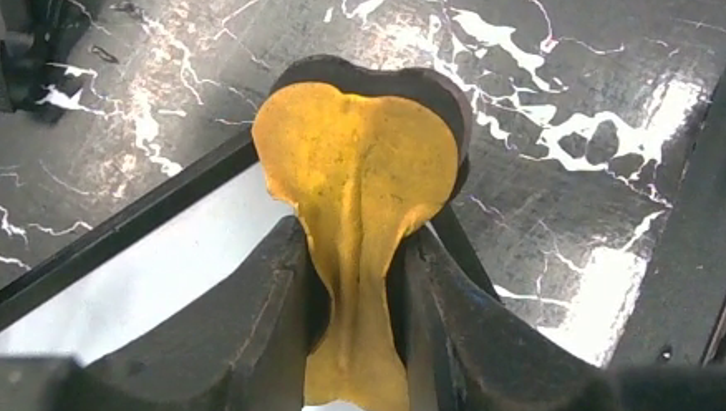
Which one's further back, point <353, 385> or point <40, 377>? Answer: point <353, 385>
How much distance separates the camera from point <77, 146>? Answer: 291 millimetres
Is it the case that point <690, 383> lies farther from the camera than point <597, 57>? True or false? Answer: false
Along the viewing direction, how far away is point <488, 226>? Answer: 270 millimetres
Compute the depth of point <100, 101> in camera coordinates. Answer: 291 millimetres
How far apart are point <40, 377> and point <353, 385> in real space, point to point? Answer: 93 millimetres
